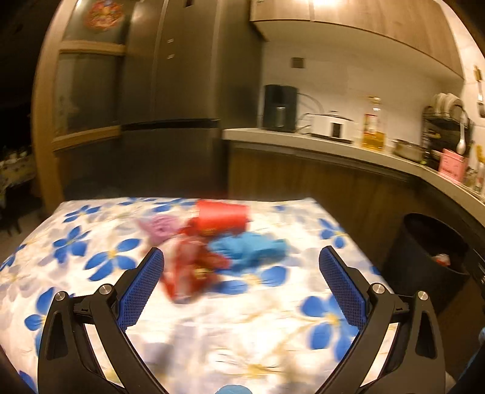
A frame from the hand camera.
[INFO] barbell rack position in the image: not visible
[INFO] pink crumple position in the image: (161, 229)
[INFO] the red cup grasp width: 6cm
[INFO] red wrapper position in the image: (194, 267)
